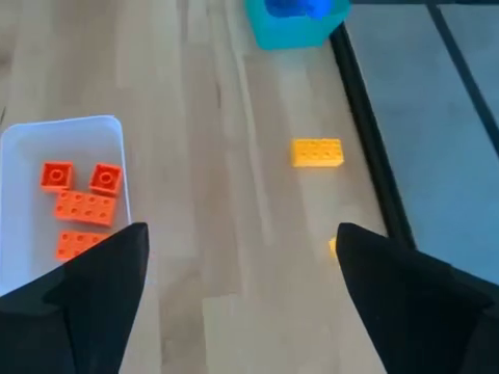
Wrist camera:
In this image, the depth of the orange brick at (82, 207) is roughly 38.3 cm.
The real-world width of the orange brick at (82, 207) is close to 3.3 cm.
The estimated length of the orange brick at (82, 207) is 6.6 cm.
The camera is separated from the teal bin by 48.8 cm.
